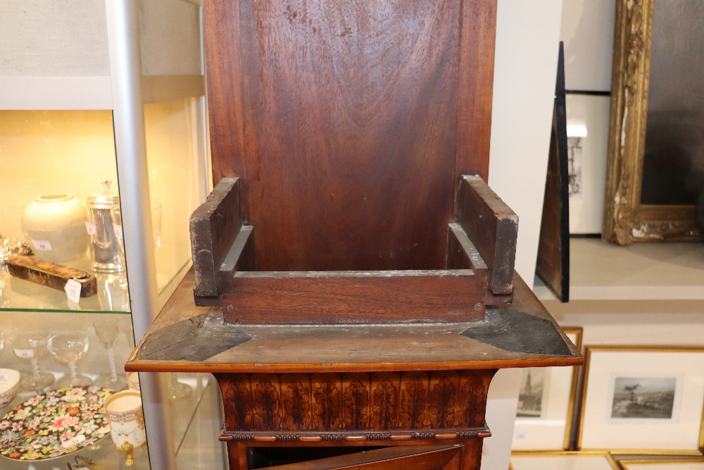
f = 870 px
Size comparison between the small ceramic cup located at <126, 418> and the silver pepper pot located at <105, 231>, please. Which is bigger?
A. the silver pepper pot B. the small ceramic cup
A

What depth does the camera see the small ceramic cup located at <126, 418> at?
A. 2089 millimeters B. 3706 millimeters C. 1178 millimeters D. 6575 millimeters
C

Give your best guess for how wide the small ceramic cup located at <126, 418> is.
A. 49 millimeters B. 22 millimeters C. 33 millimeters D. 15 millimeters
A

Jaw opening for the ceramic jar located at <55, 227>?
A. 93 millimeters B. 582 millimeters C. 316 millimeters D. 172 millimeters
A

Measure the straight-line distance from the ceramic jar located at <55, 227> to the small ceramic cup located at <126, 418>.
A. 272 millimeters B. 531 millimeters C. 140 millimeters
A

